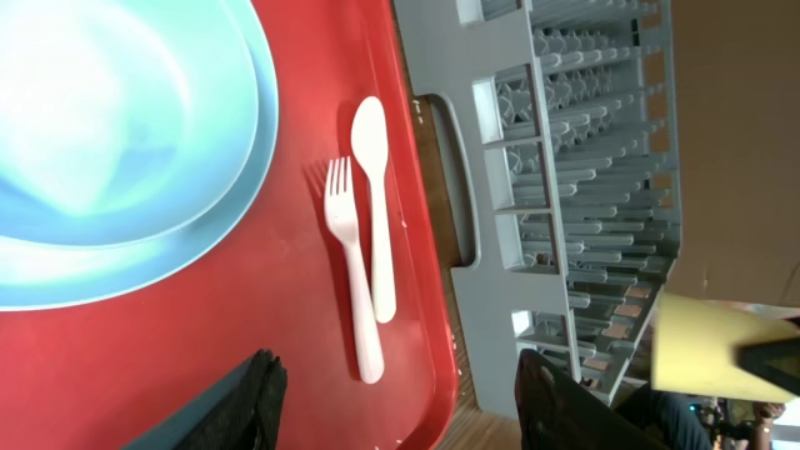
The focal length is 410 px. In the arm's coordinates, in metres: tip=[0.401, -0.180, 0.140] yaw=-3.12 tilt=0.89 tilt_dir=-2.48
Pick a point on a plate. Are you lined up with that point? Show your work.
Plate: at (51, 276)
Going straight down, the gripper lands at: (185, 298)
Offset right in the image: about -0.053 m
Offset up in the image: about 0.014 m
Image right, in the arm's axes = (cos(yaw), sin(yaw)) = (cos(-3.12), sin(-3.12)) = (-1.000, -0.022)
Image up, in the arm's axes = (-sin(yaw), cos(yaw)) = (0.022, -1.000)
Move = offset right * image right + offset up * image up = -0.053 * (-1.000, -0.022) + 0.014 * (0.022, -1.000) = (0.053, -0.013) m
Target = tip + move = (0.401, -0.180) + (0.053, -0.013) = (0.454, -0.193) m
Distance to move = sqrt(0.053^2 + (-0.013)^2) = 0.055 m
Lined up (within 0.02 m)? 0.055 >= 0.02, so no
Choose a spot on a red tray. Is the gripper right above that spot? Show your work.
Red tray: at (109, 361)
Going straight down, the gripper lands at: (185, 298)
Offset right in the image: about -0.032 m
Offset up in the image: about -0.025 m
Image right, in the arm's axes = (cos(yaw), sin(yaw)) = (cos(-3.12), sin(-3.12)) = (-1.000, -0.022)
Image up, in the arm's axes = (-sin(yaw), cos(yaw)) = (0.022, -1.000)
Move = offset right * image right + offset up * image up = -0.032 * (-1.000, -0.022) + (-0.025) * (0.022, -1.000) = (0.031, 0.026) m
Target = tip + move = (0.401, -0.180) + (0.031, 0.026) = (0.432, -0.154) m
Distance to move = sqrt(0.031^2 + 0.026^2) = 0.040 m
Lined up (within 0.02 m)? 0.040 >= 0.02, so no
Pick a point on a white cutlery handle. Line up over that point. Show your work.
White cutlery handle: at (365, 326)
Going straight down, the gripper lands at: (185, 298)
Offset right in the image: about 0.112 m
Offset up in the image: about -0.029 m
Image right, in the arm's axes = (cos(yaw), sin(yaw)) = (cos(-3.12), sin(-3.12)) = (-1.000, -0.022)
Image up, in the arm's axes = (-sin(yaw), cos(yaw)) = (0.022, -1.000)
Move = offset right * image right + offset up * image up = 0.112 * (-1.000, -0.022) + (-0.029) * (0.022, -1.000) = (-0.113, 0.027) m
Target = tip + move = (0.401, -0.180) + (-0.113, 0.027) = (0.288, -0.153) m
Distance to move = sqrt((-0.113)^2 + 0.027^2) = 0.116 m
Lined up before the move (within 0.02 m)? 0.116 >= 0.02, so no
